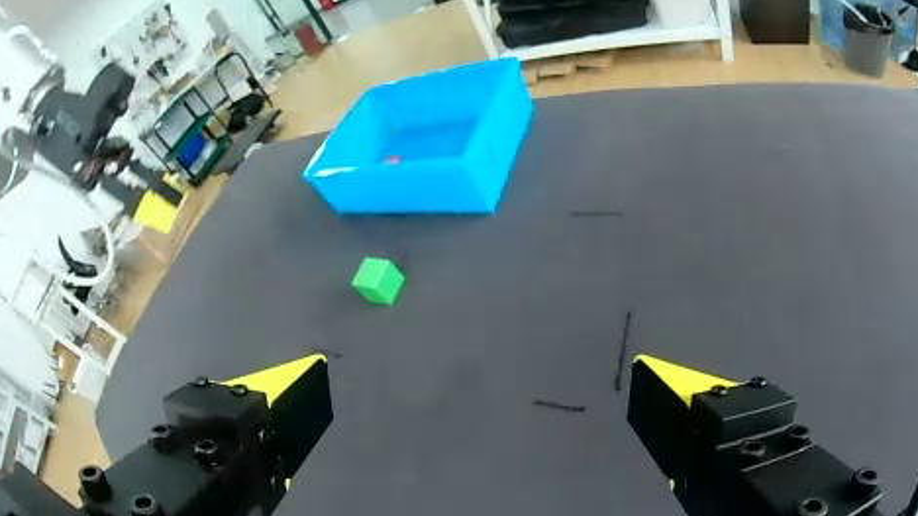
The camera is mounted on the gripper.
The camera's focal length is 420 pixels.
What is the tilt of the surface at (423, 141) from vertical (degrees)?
86
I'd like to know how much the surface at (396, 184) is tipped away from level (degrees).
87
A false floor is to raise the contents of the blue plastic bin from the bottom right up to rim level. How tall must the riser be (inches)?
2.8
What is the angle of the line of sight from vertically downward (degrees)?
44
